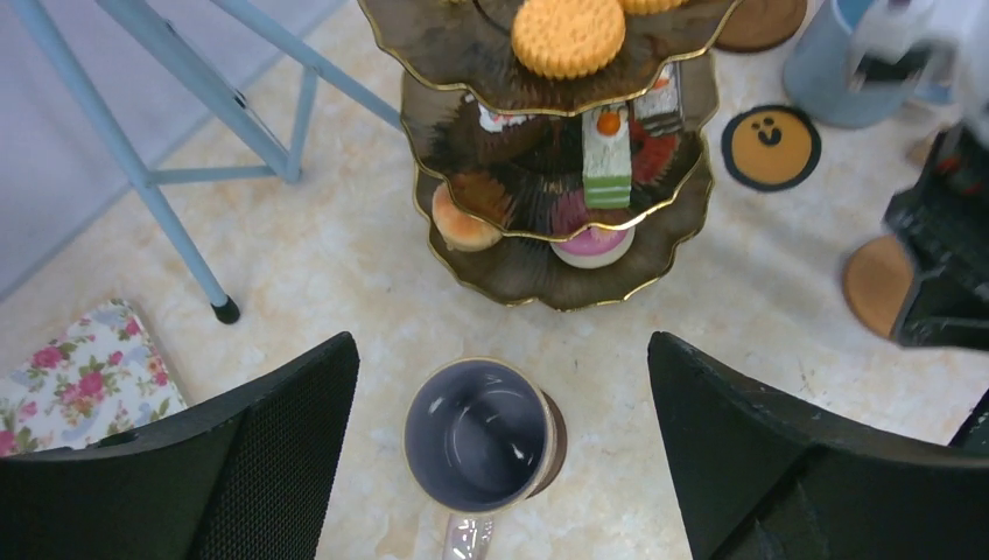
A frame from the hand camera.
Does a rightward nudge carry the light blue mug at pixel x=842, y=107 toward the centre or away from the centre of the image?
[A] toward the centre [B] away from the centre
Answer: [B]
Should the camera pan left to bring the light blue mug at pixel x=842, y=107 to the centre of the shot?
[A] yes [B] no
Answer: [B]
